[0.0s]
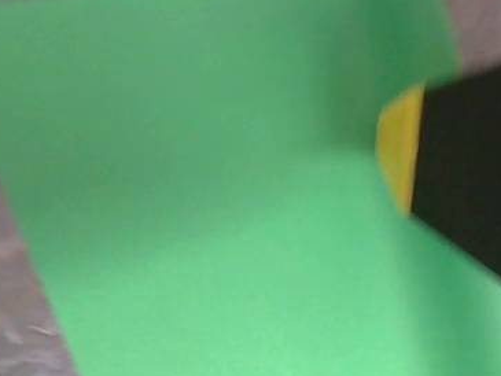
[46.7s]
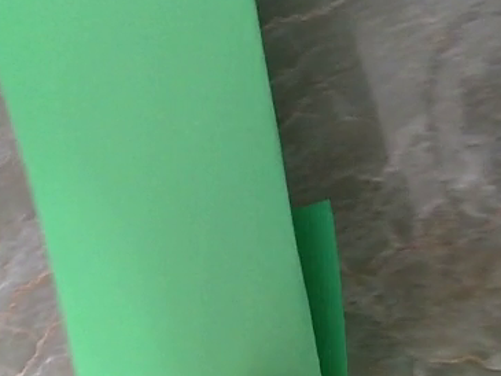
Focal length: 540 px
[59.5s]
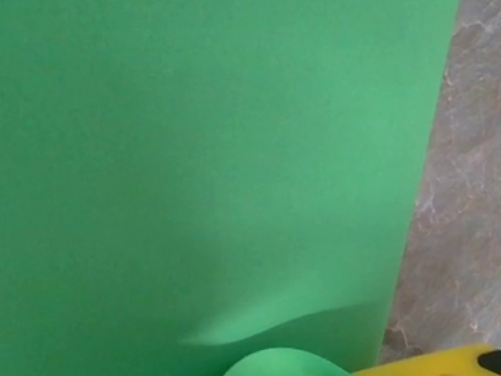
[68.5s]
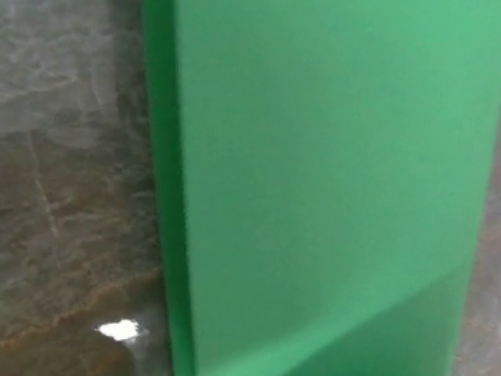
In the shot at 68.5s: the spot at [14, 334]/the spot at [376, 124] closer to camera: The spot at [14, 334]
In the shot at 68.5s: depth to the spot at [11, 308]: 77 mm
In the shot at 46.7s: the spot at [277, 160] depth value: 111 mm
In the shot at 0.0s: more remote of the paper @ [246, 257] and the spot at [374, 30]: The spot at [374, 30]
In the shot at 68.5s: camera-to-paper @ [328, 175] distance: 106 mm
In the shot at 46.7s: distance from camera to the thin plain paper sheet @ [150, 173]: 128 mm
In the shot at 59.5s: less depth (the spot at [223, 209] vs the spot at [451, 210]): The spot at [223, 209]
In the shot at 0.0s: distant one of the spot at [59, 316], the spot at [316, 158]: The spot at [316, 158]
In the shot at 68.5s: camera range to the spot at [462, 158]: 134 mm
